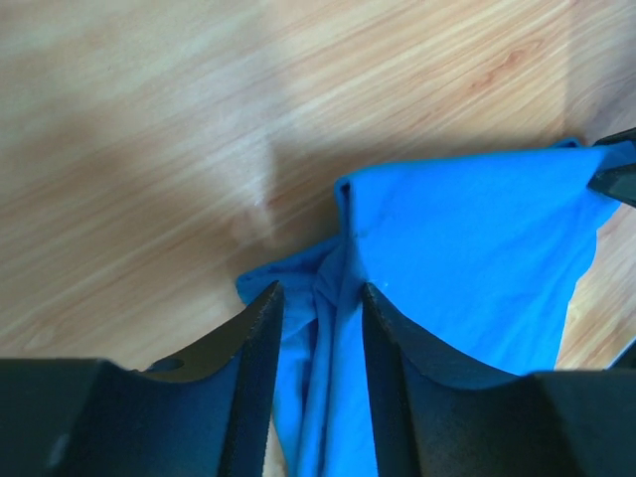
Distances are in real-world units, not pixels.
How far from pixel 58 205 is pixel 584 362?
0.517m

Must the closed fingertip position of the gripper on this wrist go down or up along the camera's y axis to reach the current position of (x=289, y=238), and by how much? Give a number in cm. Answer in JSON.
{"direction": "up", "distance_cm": 2.1}

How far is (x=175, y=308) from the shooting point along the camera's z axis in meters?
0.145

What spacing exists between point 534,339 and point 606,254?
144 mm

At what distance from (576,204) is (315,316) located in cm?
19.0

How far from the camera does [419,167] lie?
0.534 ft

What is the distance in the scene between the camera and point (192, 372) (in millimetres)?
68

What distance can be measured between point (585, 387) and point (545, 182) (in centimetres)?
21.1

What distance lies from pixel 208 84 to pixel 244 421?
0.325 feet

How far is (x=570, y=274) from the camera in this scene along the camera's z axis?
27.6 centimetres

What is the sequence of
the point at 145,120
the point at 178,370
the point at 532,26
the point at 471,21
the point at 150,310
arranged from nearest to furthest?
1. the point at 178,370
2. the point at 145,120
3. the point at 150,310
4. the point at 471,21
5. the point at 532,26

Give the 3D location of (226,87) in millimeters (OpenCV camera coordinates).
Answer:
(-32, -50, 126)

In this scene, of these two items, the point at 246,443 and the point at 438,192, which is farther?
the point at 438,192

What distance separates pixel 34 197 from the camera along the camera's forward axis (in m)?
0.109

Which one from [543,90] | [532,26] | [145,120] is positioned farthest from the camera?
[543,90]

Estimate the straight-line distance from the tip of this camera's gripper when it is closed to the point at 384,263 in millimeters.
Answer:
37

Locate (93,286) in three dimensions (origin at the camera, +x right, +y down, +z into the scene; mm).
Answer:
(-76, 15, 127)

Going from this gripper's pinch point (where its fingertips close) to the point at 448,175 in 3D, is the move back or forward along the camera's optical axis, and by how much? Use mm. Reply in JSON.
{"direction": "forward", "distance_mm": 21}

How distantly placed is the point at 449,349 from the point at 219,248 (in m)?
0.092

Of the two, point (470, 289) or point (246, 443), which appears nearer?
point (246, 443)

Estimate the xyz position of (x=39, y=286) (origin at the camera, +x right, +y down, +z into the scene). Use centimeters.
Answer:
(-8.8, 1.4, 11.8)

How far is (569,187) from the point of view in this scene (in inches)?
9.06

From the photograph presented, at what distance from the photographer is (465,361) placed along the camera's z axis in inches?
3.12

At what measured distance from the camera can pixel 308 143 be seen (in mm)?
149

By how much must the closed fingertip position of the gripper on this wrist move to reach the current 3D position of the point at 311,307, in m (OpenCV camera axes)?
(-0.004, 0.007, 0.015)

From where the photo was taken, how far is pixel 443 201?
0.176m
